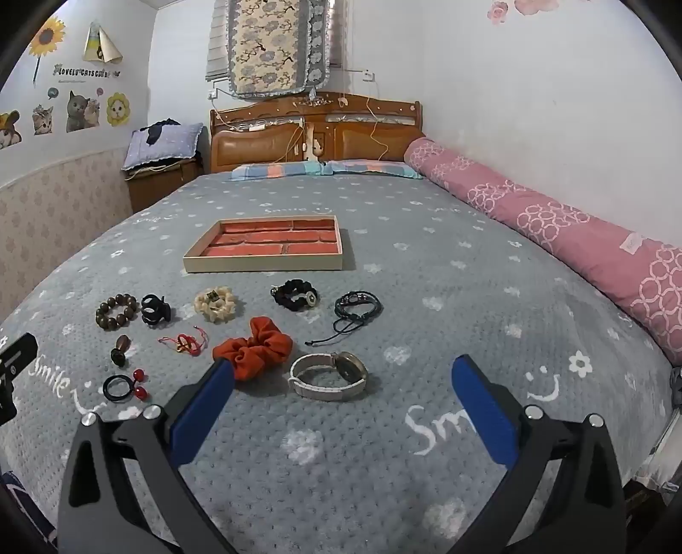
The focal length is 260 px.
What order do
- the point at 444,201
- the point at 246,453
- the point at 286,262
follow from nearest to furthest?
1. the point at 246,453
2. the point at 286,262
3. the point at 444,201

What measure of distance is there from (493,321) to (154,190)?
224.7 cm

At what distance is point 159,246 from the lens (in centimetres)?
58.0

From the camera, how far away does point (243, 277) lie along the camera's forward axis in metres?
0.450

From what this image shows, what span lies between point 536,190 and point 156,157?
2.358m

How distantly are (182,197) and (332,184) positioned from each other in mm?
794

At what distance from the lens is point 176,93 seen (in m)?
1.537

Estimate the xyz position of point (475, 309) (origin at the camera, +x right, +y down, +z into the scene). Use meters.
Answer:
(0.208, 0.045, 0.371)

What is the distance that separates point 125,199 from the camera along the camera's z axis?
4.988 ft

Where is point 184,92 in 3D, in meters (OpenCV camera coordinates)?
(-1.381, -1.646, 1.548)

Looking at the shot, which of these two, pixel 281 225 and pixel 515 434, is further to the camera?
pixel 281 225

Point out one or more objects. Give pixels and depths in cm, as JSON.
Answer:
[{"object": "rolled pink quilt", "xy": [554, 230], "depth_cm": 55.6}, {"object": "watch", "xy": [328, 376], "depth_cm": 27.1}]

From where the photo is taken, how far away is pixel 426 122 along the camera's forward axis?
5.802ft

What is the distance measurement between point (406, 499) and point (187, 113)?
2617 mm

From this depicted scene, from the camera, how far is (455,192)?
1.129m

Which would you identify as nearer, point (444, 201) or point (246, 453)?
point (246, 453)

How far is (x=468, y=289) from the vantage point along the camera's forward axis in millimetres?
420

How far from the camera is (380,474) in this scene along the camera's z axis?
0.173m
